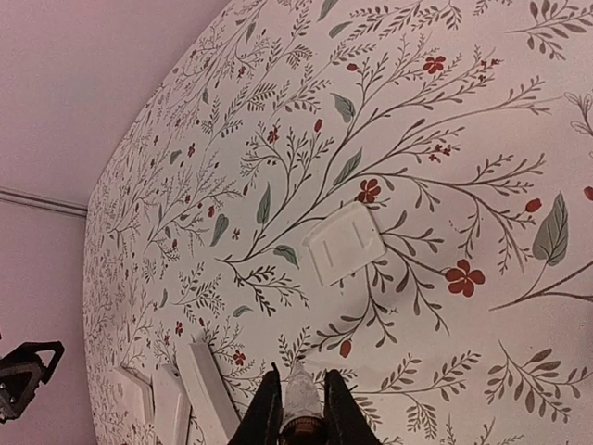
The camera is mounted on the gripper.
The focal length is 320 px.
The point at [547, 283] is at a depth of 11.0 cm.
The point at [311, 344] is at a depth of 19.1 cm.
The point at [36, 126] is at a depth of 49.7 cm.
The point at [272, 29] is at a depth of 28.8 cm.
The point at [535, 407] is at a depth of 9.9 cm.
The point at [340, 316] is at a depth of 18.2 cm.
